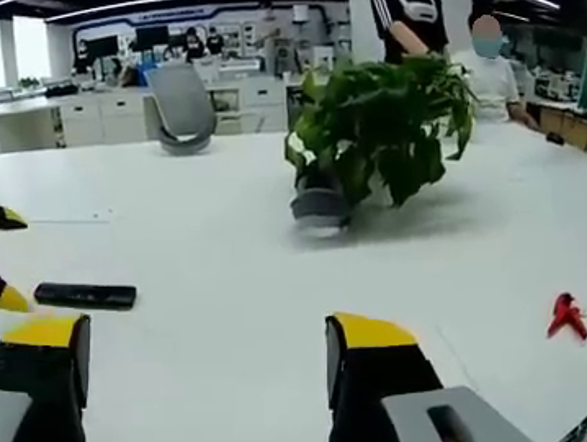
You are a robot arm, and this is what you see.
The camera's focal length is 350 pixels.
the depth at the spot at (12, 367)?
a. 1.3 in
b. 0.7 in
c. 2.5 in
c
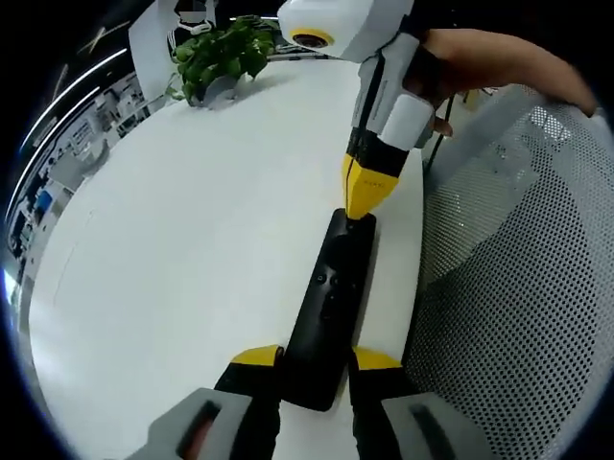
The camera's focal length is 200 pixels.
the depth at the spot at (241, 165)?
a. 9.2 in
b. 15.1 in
a
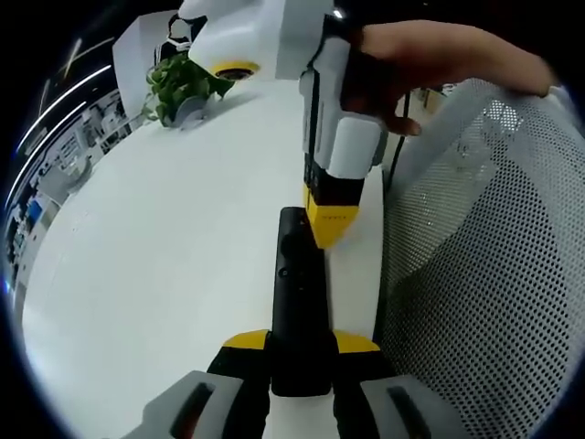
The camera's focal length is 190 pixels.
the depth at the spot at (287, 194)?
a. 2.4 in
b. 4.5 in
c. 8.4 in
c
